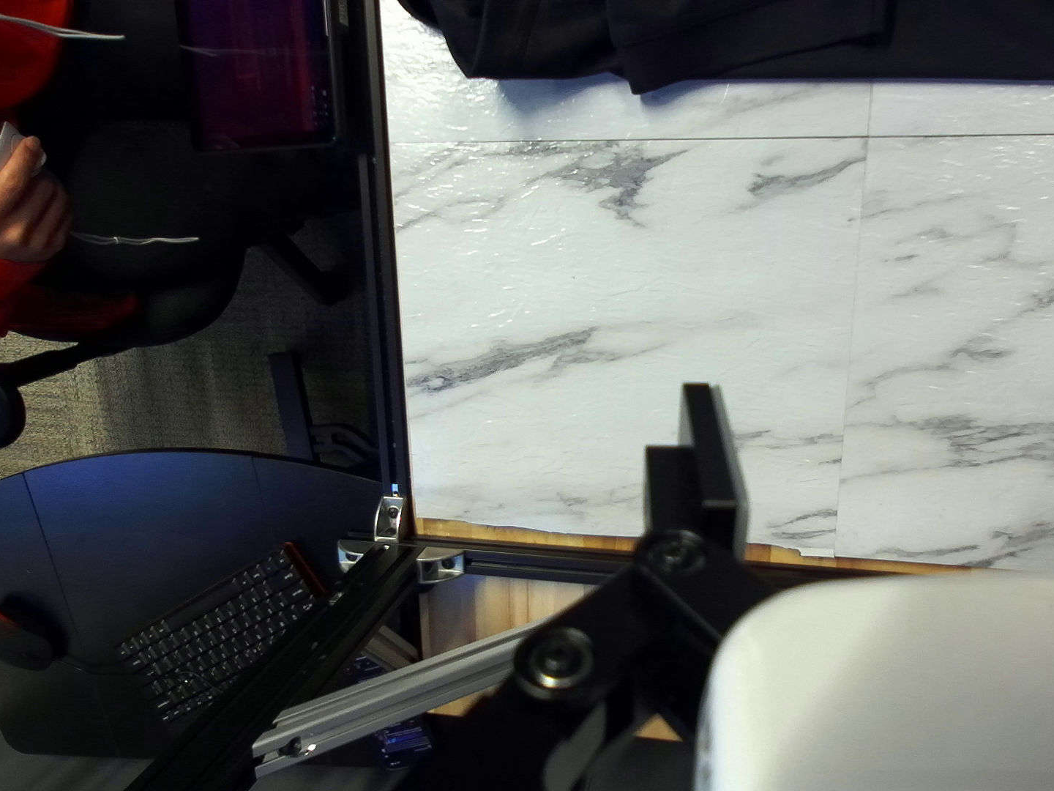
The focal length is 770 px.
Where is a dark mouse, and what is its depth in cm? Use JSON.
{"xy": [17, 641], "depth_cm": 92.4}
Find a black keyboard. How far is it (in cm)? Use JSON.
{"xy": [188, 652], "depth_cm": 88.2}
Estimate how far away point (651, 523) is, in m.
0.116
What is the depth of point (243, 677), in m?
0.415
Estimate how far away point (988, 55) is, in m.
0.434
